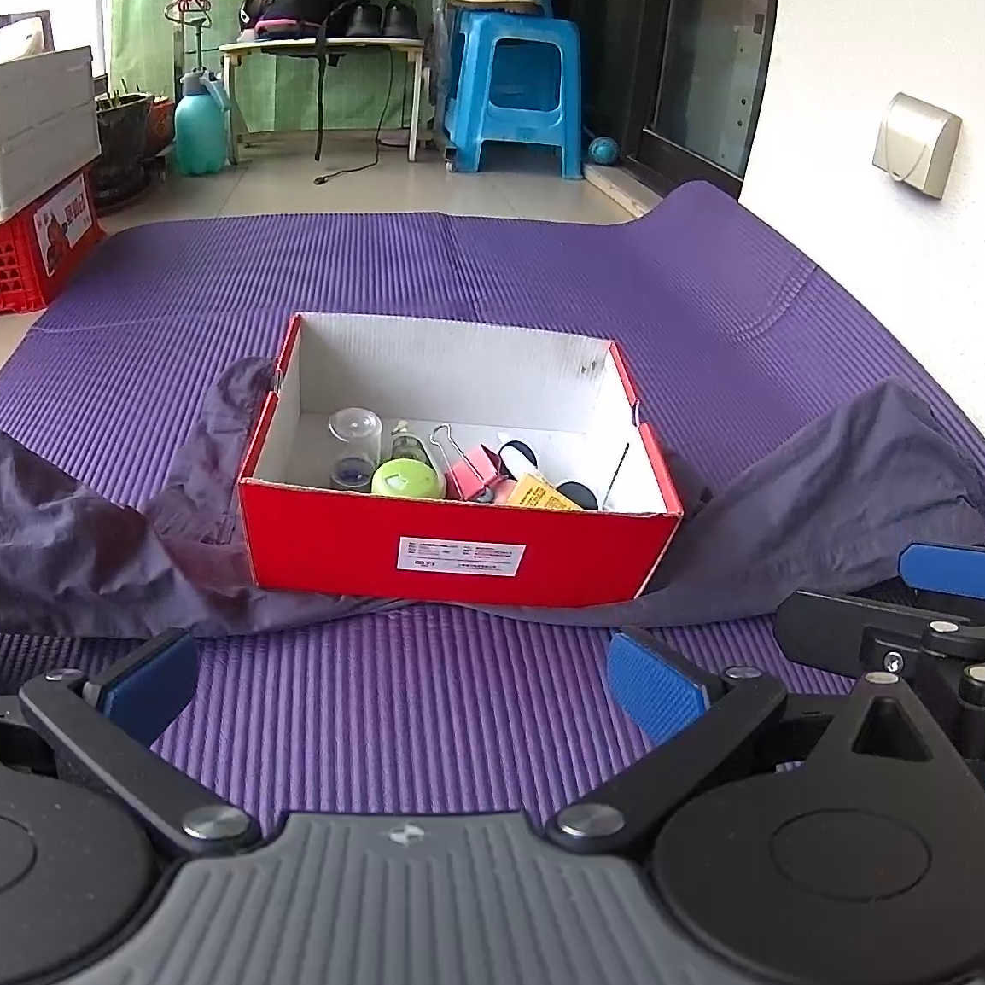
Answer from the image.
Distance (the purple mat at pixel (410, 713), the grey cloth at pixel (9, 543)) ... 28.2 cm
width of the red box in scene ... 27.9 cm
